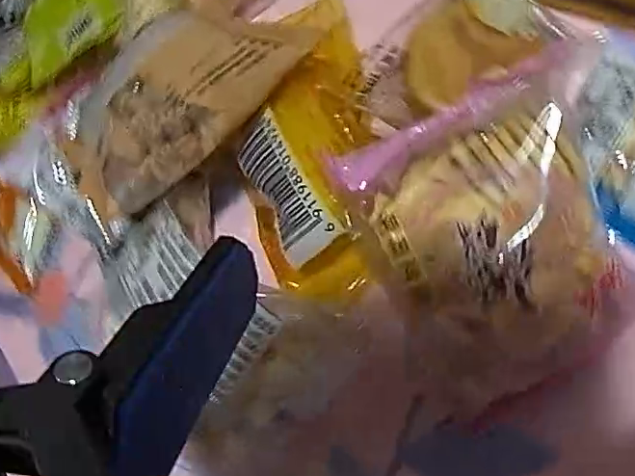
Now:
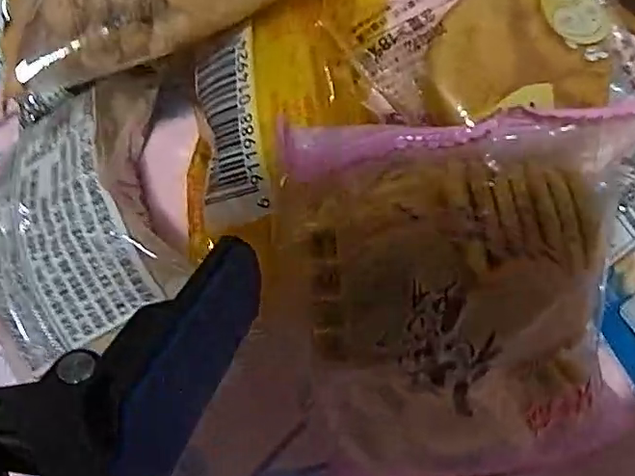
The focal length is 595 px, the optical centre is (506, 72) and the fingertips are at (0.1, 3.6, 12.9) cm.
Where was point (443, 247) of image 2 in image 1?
[469, 194]
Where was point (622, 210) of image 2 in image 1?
[590, 136]
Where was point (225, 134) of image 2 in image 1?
[281, 191]
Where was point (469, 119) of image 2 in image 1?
[451, 107]
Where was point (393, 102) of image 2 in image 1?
[391, 122]
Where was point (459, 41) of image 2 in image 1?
[424, 61]
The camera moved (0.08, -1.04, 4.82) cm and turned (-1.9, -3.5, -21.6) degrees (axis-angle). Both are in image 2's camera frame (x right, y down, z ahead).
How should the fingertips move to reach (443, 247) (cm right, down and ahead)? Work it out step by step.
Match in image 1: (469, 194)
Lens distortion: small
Corrected for the turn = (469, 194) rotated by (1.9, 3.5, 21.6) degrees = (466, 158)
Parallax in y = 158 - 247 = -89 px
Pixels from centre = 158 - 72 = 86 px
Depth = (focal length · move down - pixels from centre · move ahead) / parallax = (595 · (-1.04) - 86 · 4.82) / (-89) = (-618.8 - 414.52) / (-89) = -1033.32 / (-89) = 11.6 cm
Right of the camera = (x - centre x) · depth / focal length = (443 - 506) · 11.6 / 595 = -1.2 cm
Down from the camera = (y - centre y) · depth / focal length = (247 - 72) · 11.6 / 595 = 3.4 cm
Offset = (right, down, depth) - fingertips = (-1.2, 3.4, 11.6) - (0.1, 3.6, 12.9) = (-1.3, -0.2, -1.3) cm
Would closing now pinch that exact spot? yes
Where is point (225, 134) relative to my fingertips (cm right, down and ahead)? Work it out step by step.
Match in image 1: (281, 191)
Lens distortion: large, but it has little effect on this depth
Corrected for the turn = (281, 191) rotated by (1.9, 3.5, 21.6) degrees = (298, 87)
Parallax in x = 298 - 225 = 73 px
Pixels from centre = 298 - 506 = -208 px
Depth = (focal length · move right - pixels from centre · move ahead) / parallax = (595 · 0.08 - (-208) · 4.82) / 73 = (47.6 - (-1002.56)) / 73 = 1050.16 / 73 = 14.4 cm
Right of the camera ≈ -7.4 cm
Down from the camera ≈ 1.6 cm
Offset = (right, down, depth) - fingertips = (-7.4, 1.6, 14.4) - (0.1, 3.6, 12.9) = (-7.5, -2.0, 1.5) cm
Would closing now pinch that exact spot? no
